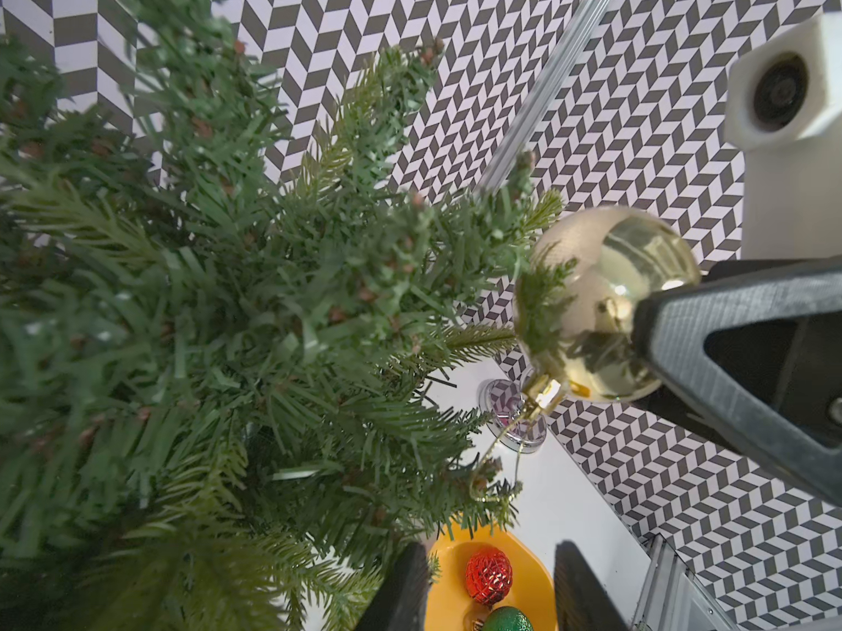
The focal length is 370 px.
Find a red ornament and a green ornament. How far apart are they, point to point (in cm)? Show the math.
Red ornament: pixel (488, 575), depth ≈ 43.0 cm
Green ornament: pixel (506, 619), depth ≈ 39.6 cm
Offset across the image ≈ 2.9 cm
Depth offset = 43.0 - 39.6 = 3.4 cm
Distance = √(offset across the image² + depth offset²) = √(2.9² + 3.4²) = 4.5 cm
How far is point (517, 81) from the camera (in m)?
0.630
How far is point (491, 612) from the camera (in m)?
0.439
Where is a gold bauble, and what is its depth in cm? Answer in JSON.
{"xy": [634, 259], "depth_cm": 10.3}
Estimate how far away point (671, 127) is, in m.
0.586
